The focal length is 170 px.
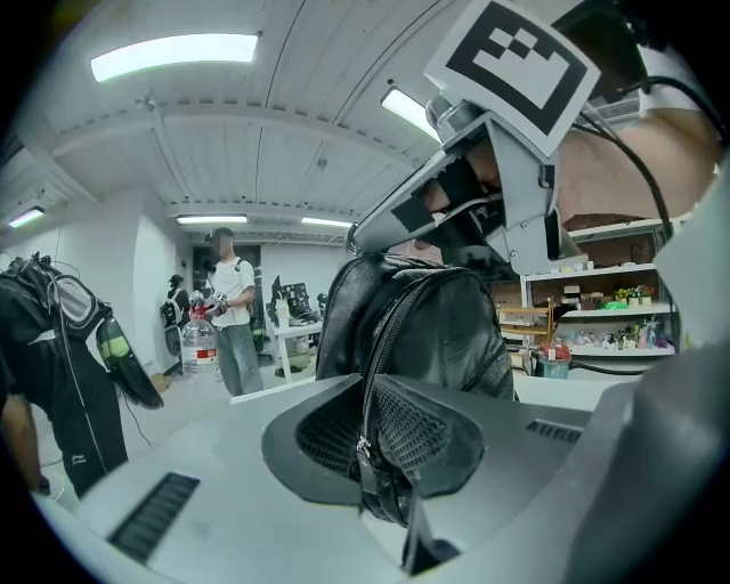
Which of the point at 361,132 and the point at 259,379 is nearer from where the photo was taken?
the point at 259,379

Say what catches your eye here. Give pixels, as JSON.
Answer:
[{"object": "bag", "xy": [468, 332]}, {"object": "zipper", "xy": [394, 332]}]

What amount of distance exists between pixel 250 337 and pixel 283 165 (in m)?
2.23

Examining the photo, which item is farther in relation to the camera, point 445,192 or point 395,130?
point 395,130

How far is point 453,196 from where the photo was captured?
0.09 meters

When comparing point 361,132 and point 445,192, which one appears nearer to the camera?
point 445,192

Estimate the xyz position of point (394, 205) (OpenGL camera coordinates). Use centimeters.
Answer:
(1.6, 5.5, -10.5)

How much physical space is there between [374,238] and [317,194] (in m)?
3.30

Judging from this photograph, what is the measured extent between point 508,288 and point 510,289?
4.0 centimetres

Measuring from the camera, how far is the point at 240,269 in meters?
1.28

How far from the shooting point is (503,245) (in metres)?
0.10

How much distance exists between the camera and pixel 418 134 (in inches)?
64.34

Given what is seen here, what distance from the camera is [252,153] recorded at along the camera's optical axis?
1.55 m

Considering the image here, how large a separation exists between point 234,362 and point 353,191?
304.7cm

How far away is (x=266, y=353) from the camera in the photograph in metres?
2.84

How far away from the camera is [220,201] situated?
89.72 inches

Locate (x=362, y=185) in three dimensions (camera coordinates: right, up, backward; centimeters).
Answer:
(-12.8, 182.0, -270.7)

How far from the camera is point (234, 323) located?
47.77 inches
